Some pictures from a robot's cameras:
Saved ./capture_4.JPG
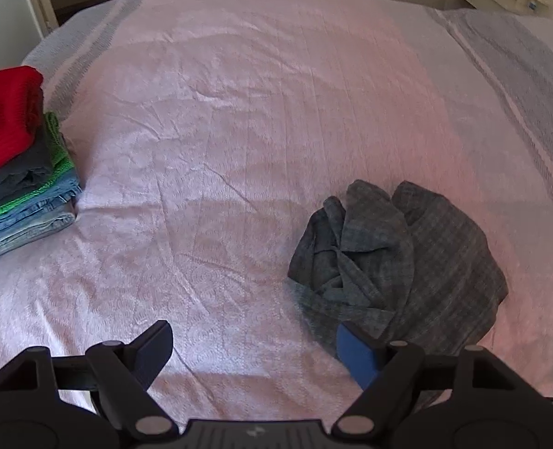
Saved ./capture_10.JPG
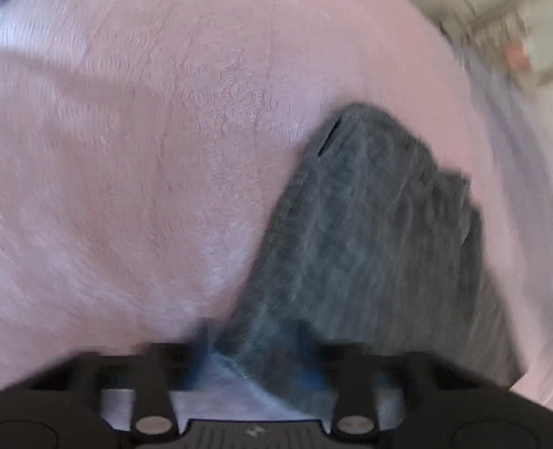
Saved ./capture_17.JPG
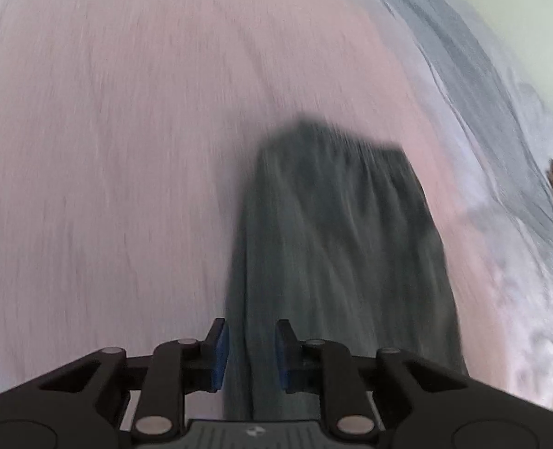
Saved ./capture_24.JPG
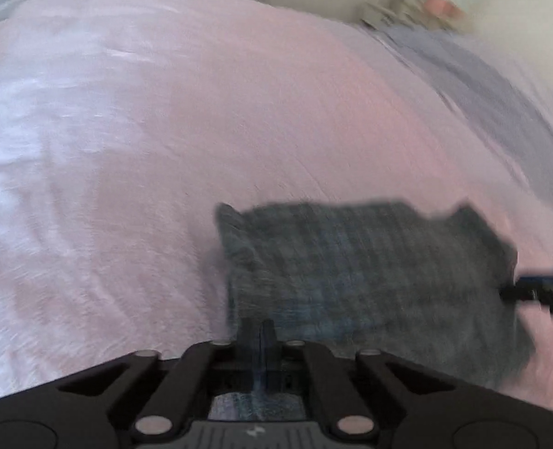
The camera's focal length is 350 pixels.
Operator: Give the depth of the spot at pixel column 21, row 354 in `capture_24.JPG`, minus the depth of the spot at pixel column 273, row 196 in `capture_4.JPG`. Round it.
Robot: -15 inches
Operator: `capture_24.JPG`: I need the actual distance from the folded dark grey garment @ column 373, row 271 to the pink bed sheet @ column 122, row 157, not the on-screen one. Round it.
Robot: 9 inches
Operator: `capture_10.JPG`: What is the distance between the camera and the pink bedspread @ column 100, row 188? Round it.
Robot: 5 inches
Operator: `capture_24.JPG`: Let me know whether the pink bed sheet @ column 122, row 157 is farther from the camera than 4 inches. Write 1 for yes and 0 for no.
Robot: 1
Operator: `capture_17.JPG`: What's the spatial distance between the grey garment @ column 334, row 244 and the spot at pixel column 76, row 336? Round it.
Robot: 6 inches
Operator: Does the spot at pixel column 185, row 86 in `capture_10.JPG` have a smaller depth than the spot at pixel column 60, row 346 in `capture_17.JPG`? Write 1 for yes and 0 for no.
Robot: 0
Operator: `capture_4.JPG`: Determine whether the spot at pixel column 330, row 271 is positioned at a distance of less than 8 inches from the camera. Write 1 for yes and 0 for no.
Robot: 0
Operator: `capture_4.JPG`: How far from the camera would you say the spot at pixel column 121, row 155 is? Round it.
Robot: 22 inches
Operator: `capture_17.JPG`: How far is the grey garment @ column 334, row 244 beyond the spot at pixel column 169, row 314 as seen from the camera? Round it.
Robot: 2 inches
